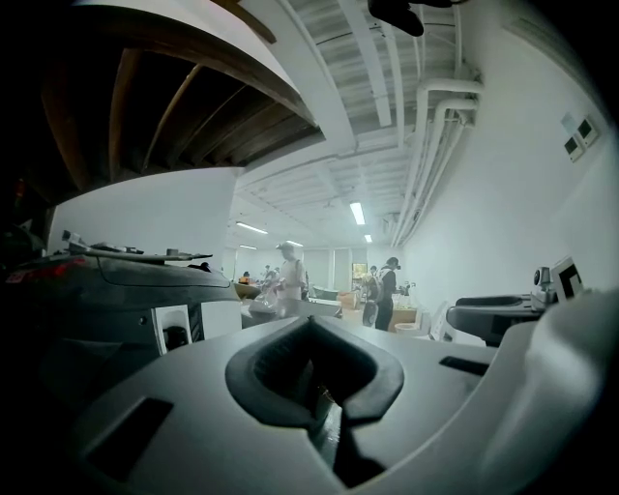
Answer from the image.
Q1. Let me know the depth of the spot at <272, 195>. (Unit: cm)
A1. 298.8 cm

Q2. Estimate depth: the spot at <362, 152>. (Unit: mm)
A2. 1392 mm

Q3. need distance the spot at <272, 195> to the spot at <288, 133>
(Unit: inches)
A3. 71.2 in

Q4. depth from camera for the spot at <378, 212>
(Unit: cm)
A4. 354.4 cm

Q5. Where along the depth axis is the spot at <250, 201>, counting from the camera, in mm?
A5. 3071 mm

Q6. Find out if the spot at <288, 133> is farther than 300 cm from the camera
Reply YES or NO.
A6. NO

